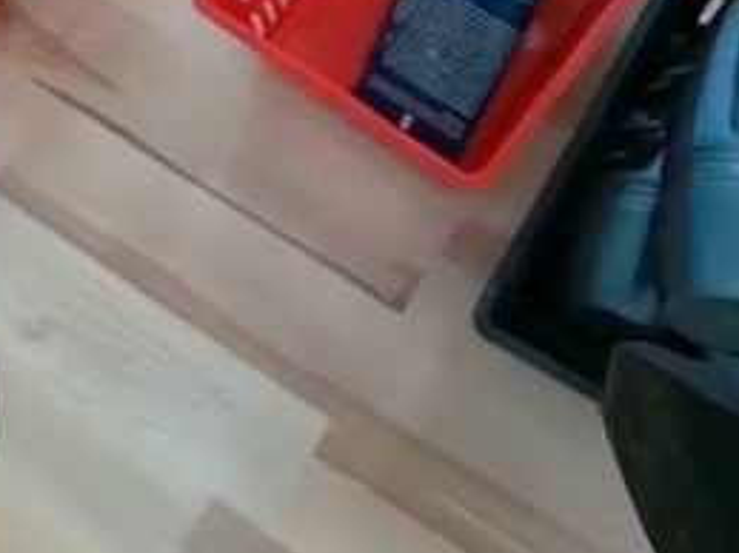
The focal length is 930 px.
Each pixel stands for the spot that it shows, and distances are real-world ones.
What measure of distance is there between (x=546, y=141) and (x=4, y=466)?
0.223 meters

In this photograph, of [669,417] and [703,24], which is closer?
[669,417]

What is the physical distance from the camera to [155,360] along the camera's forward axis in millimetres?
321

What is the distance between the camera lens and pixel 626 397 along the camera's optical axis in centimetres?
11.0

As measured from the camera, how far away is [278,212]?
1.088 ft

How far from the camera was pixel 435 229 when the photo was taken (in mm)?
331

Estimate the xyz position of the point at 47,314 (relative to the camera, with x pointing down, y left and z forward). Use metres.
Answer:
(0.014, 0.117, 0.324)

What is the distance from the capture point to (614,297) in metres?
0.283

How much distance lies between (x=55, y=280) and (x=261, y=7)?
0.123 meters

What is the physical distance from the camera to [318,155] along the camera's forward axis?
335 millimetres

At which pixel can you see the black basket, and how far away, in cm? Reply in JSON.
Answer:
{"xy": [537, 314], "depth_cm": 31.3}

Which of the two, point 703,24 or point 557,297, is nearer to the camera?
point 557,297

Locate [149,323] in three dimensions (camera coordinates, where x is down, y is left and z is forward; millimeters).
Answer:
(17, 79, 324)

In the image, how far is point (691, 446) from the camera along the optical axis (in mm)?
97

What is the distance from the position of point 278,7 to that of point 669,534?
0.879ft

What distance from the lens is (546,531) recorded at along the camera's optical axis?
1.027ft

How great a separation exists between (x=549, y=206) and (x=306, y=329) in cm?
9.4
